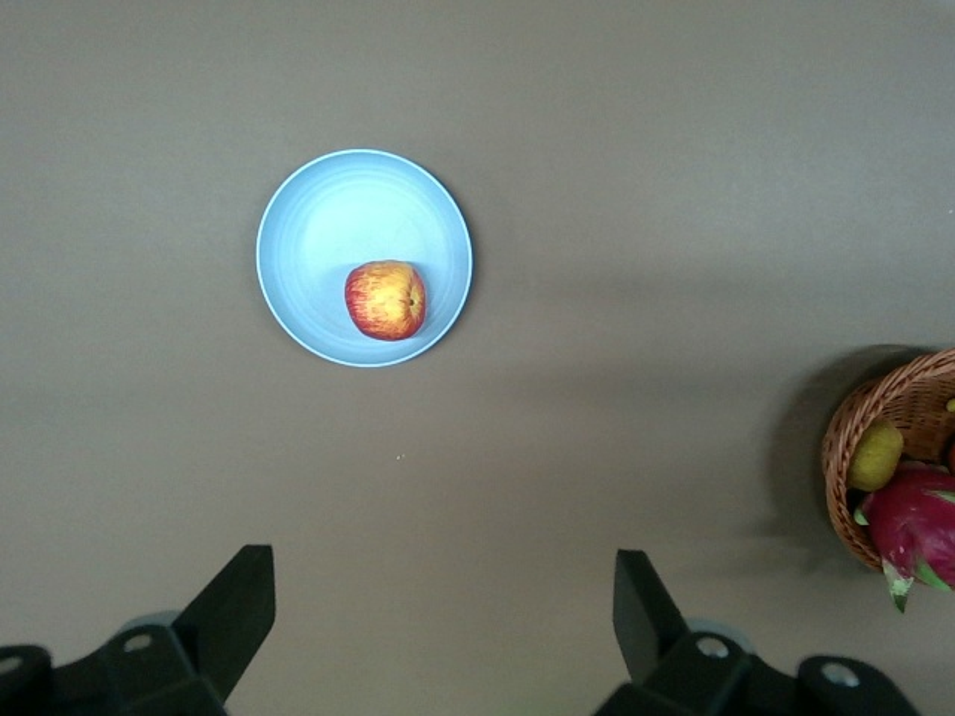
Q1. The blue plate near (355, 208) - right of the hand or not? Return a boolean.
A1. false

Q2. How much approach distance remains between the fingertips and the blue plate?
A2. 39.4 cm

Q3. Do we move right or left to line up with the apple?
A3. left

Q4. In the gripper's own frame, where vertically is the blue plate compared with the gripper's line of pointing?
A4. up: 17.5 cm

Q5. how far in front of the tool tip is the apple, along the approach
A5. 33.9 cm

